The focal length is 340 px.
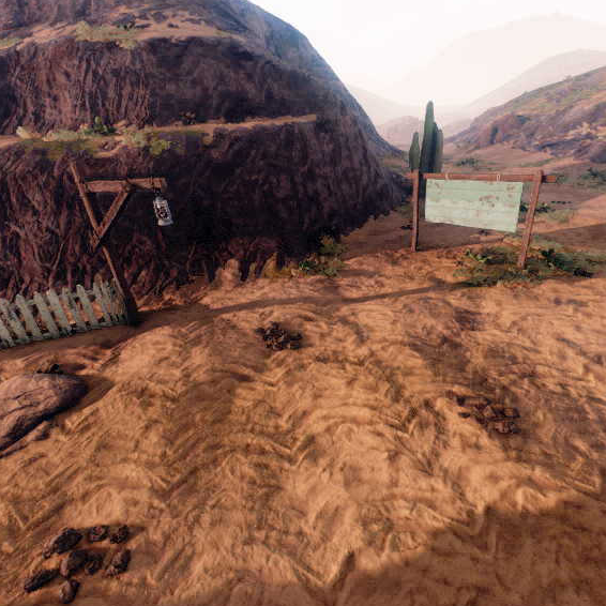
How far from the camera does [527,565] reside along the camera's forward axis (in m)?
2.76

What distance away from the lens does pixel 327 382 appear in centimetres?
511

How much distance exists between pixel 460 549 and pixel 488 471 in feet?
3.09

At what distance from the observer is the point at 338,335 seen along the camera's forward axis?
630 cm

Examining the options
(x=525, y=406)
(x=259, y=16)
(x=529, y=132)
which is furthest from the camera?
(x=529, y=132)

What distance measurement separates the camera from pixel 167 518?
3514 mm

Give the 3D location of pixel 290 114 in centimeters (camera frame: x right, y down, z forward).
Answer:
(-46, -742, 1352)

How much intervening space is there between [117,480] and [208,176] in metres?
7.89

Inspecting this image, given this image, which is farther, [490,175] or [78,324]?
[490,175]

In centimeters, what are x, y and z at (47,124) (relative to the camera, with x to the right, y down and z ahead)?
(-861, -602, 1195)

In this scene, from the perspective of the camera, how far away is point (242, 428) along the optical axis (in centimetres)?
450

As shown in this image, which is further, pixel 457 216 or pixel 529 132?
pixel 529 132

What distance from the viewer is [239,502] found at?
359 cm

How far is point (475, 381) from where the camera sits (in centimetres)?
486

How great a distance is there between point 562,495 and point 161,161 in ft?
34.6

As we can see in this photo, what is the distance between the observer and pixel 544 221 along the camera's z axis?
38.1ft

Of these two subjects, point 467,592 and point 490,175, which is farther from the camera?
point 490,175

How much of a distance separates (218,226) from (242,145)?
9.77 ft

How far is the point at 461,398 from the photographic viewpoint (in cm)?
448

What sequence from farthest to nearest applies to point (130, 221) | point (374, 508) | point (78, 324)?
point (130, 221)
point (78, 324)
point (374, 508)

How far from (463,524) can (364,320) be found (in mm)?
4015

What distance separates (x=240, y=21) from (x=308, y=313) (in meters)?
21.8

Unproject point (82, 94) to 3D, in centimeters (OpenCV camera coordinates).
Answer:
(-740, -702, 1188)
